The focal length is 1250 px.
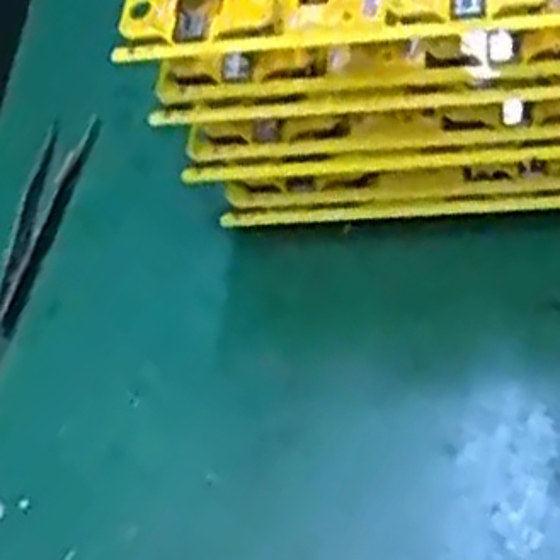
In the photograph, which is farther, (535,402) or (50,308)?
(50,308)

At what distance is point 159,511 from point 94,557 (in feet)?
0.07

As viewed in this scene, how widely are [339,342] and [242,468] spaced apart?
0.05 meters

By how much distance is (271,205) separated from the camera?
38.3 cm

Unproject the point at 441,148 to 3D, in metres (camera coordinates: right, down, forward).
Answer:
(0.045, -0.036, 0.344)

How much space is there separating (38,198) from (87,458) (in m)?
0.10

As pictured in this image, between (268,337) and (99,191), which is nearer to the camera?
(268,337)

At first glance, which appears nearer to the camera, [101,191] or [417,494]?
[417,494]

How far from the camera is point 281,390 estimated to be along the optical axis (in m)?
0.37

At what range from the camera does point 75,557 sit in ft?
1.19

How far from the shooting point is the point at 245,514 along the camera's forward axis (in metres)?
0.35

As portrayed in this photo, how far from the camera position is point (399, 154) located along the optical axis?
0.35 metres

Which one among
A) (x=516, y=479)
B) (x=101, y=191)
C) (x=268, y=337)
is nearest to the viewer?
(x=516, y=479)

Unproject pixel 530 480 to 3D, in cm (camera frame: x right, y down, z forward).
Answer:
(6.9, 5.5, 34.2)

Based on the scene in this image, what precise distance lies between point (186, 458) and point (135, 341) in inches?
1.84

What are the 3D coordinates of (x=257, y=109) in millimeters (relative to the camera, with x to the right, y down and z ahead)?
(-6, -45, 334)

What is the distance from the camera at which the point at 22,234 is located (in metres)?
0.42

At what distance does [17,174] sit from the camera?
0.44 metres

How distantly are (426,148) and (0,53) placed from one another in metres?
0.19

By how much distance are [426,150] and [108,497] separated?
0.14 meters

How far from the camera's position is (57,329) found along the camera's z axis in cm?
40.8

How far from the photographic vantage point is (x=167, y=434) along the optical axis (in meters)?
0.38

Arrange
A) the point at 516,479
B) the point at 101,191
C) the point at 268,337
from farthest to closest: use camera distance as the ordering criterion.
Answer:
the point at 101,191, the point at 268,337, the point at 516,479
